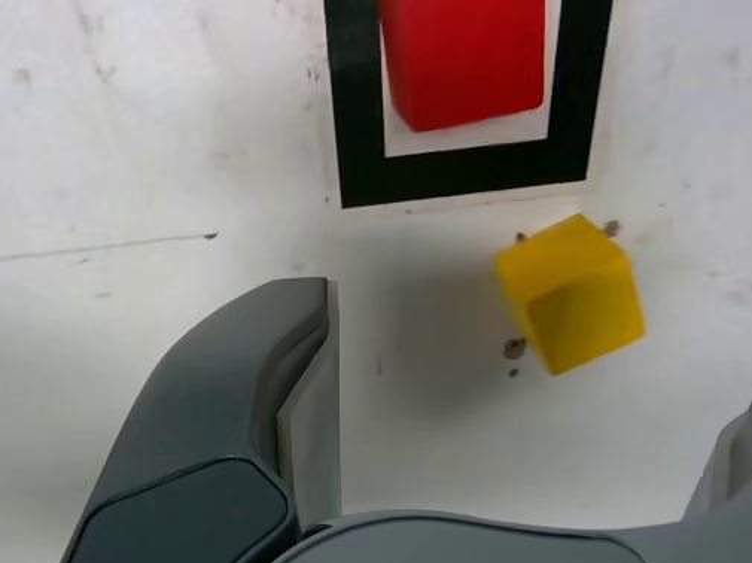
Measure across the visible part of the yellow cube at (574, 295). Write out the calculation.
Physical size ≈ 5.4 cm
Endpoints: (545, 231), (602, 354)
Apparent size = √((602 - 545)² + (354 - 231)²) = 136 px
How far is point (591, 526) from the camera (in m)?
0.346
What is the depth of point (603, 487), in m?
0.327
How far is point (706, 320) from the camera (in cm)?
26.7
